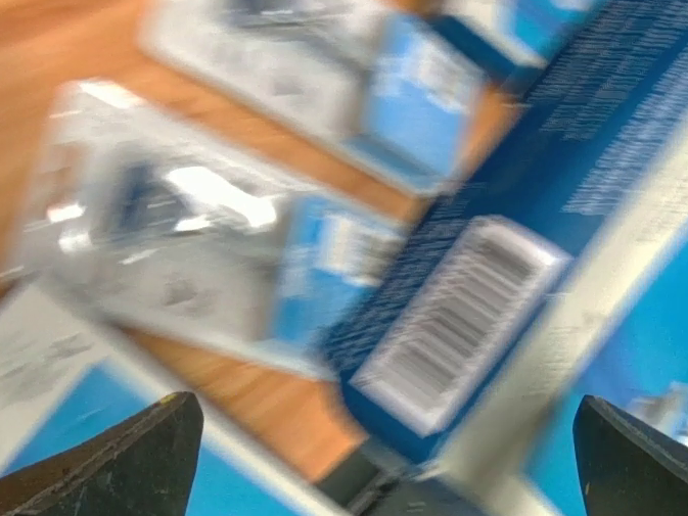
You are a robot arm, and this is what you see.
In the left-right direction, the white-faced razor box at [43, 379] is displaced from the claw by 14 cm left.
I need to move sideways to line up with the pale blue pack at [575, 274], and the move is 4 cm right.
